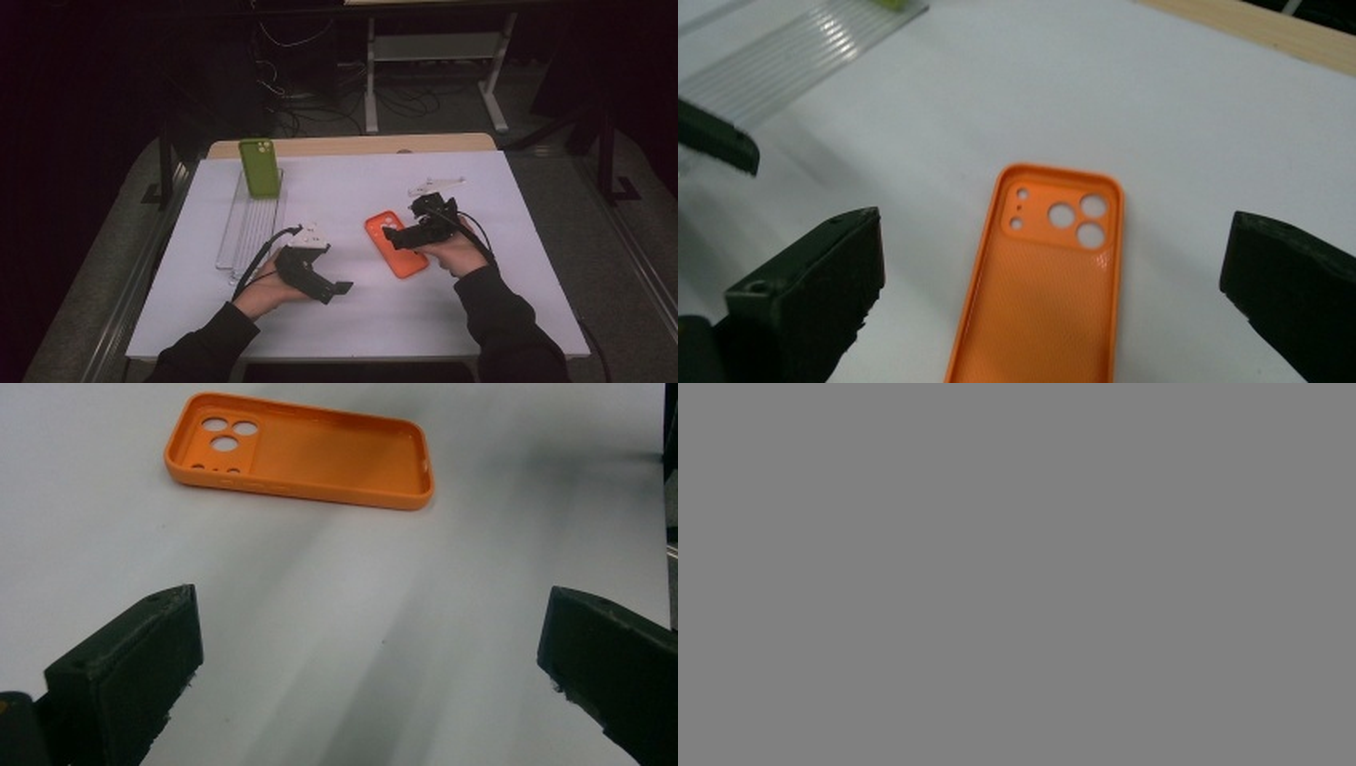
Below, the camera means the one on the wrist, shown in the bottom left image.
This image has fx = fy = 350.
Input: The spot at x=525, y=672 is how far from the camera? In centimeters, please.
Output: 16
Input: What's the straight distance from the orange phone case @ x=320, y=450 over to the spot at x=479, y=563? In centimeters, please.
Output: 12
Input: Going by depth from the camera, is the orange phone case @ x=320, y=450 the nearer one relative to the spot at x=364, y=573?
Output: no
